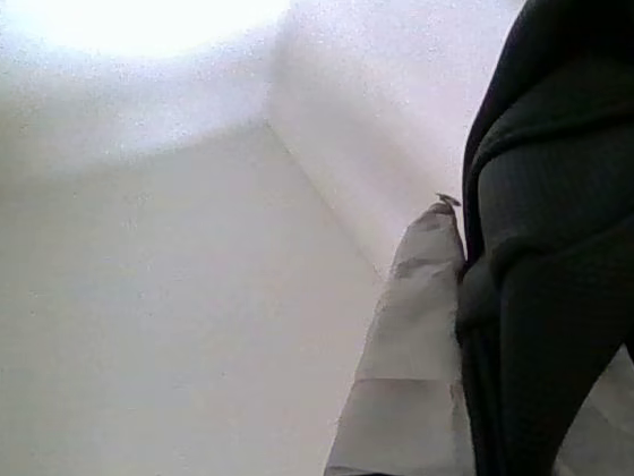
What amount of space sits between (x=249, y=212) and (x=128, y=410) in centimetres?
24.2

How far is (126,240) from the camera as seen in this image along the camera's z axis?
2.362ft

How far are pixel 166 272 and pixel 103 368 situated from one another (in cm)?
10.9

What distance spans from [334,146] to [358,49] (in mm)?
113

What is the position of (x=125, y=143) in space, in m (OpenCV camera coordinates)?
(-0.185, -0.091, 0.754)

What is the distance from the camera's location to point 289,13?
2.335ft

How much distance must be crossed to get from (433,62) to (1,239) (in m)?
0.40

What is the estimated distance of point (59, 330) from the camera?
2.166 ft

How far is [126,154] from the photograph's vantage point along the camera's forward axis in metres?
0.75

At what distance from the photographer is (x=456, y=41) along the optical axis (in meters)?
0.55

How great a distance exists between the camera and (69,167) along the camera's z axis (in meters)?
0.73

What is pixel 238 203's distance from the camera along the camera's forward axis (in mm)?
783

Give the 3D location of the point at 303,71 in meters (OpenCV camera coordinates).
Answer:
(-0.010, -0.160, 0.729)

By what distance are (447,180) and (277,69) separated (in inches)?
9.52

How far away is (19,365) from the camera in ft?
2.08

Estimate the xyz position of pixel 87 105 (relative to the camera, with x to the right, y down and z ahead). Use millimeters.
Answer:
(-202, -117, 695)

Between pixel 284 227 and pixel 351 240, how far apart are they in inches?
2.81

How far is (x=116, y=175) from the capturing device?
0.75 meters
